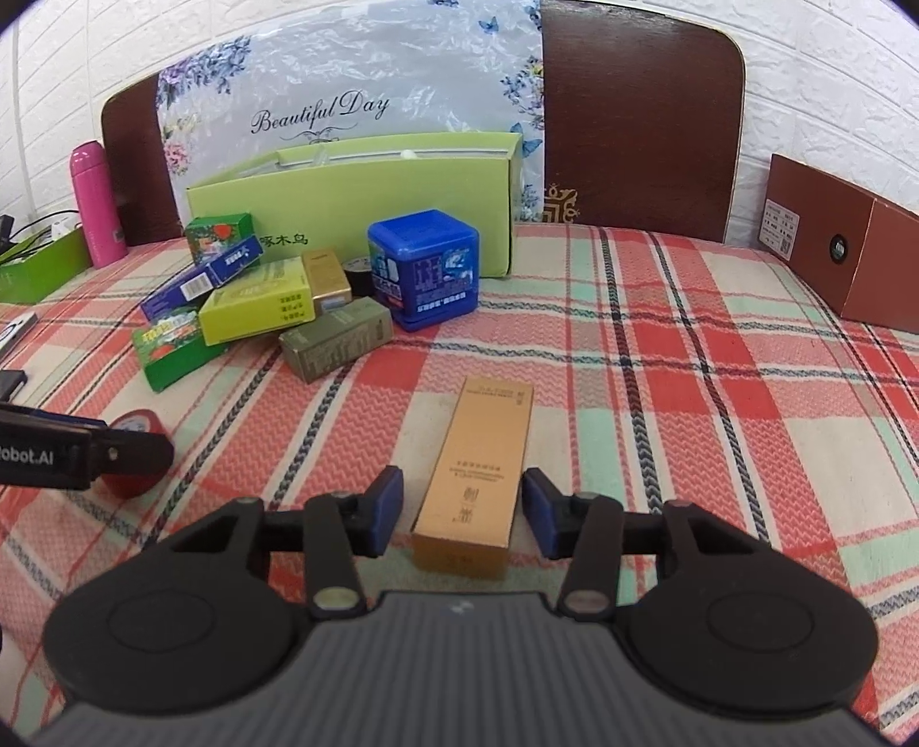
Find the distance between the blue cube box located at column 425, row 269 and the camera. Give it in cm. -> 23.7cm.
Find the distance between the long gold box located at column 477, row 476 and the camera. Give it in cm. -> 13.0cm.
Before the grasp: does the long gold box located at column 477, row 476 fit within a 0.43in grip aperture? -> Nope.
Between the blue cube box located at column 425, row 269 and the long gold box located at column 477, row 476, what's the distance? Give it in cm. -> 14.2cm.
